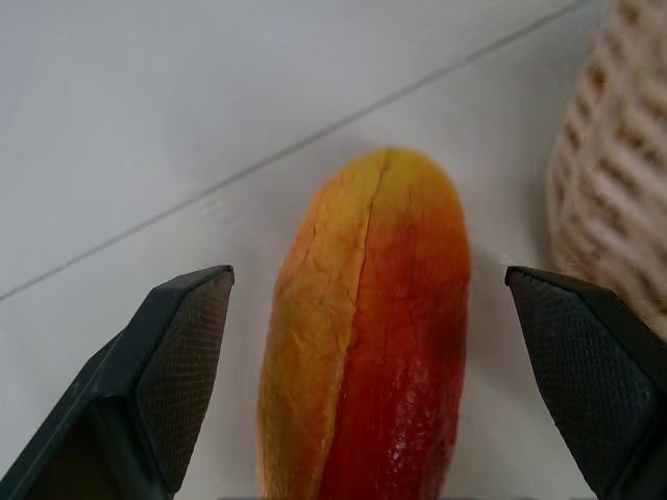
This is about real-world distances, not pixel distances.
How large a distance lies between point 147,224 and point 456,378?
0.436ft

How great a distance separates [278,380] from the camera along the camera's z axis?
83 mm

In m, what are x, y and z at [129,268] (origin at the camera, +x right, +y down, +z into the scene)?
(-0.078, 0.007, 0.157)

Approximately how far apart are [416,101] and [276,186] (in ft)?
0.233

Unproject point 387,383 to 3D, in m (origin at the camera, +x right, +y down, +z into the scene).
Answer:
(0.010, 0.025, 0.077)

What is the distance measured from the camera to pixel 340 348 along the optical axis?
0.078 m

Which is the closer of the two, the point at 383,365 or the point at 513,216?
the point at 383,365

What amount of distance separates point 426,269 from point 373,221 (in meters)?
0.016

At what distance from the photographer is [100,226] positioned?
0.551 ft

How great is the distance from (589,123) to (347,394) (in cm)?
8.4

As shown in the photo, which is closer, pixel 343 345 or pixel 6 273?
pixel 343 345

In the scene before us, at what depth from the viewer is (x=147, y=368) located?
61 mm

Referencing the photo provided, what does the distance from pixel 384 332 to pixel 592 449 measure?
0.130 ft

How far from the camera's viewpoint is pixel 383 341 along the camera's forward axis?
3.13 inches

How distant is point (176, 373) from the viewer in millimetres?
70

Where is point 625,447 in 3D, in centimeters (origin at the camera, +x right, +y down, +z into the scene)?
(4.4, 2.9, 6.1)

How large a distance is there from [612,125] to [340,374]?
0.077 meters

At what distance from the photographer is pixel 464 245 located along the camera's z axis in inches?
4.05

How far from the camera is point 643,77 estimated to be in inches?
2.99

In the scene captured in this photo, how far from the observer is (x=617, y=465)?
62 millimetres

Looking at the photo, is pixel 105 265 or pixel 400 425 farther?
pixel 105 265
